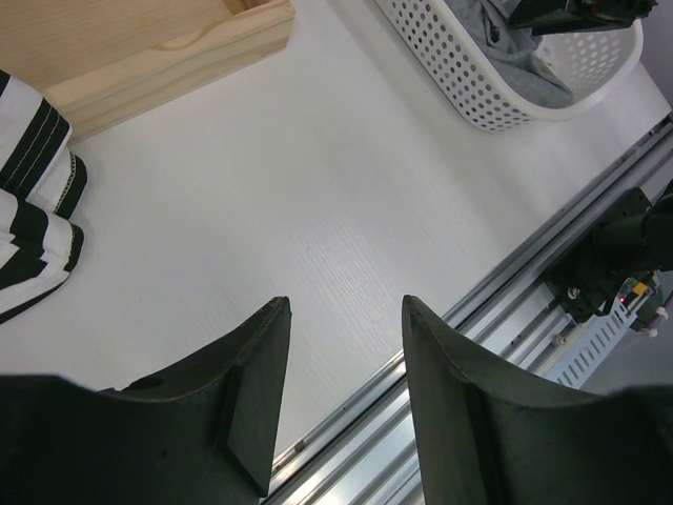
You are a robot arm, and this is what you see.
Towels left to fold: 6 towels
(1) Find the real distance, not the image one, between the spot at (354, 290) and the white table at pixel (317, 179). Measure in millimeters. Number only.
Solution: 110
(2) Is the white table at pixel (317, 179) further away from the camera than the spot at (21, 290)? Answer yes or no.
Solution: Yes
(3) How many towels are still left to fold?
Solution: 6 towels
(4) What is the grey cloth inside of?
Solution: A white basket
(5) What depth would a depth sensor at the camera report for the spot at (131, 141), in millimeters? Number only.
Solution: 340
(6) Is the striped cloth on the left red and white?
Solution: No, it's black and white
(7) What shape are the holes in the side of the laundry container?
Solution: Round
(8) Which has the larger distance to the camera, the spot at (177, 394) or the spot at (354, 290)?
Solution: spot at (354, 290)
